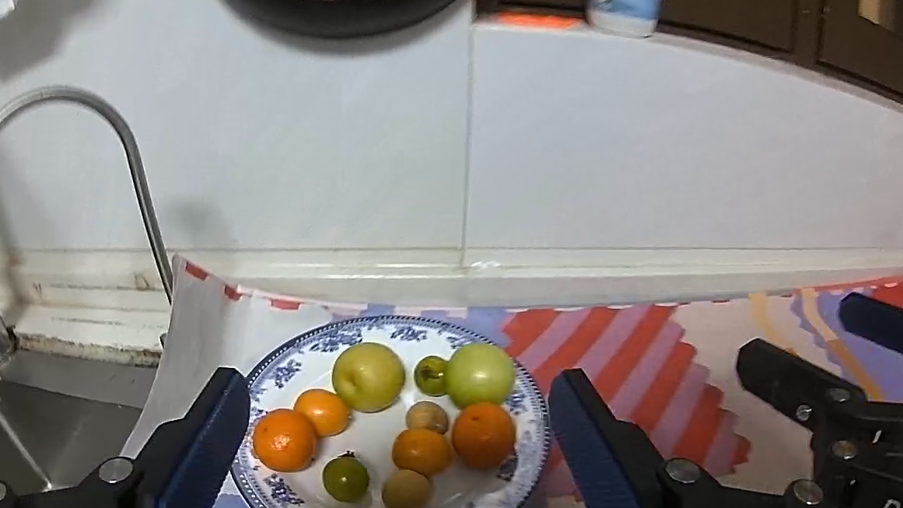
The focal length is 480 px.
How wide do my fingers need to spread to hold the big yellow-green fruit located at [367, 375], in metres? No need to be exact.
From the image, the width of the big yellow-green fruit located at [367, 375] is estimated at 0.05 metres.
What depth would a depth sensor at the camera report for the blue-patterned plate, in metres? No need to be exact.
The depth of the blue-patterned plate is 0.25 metres.
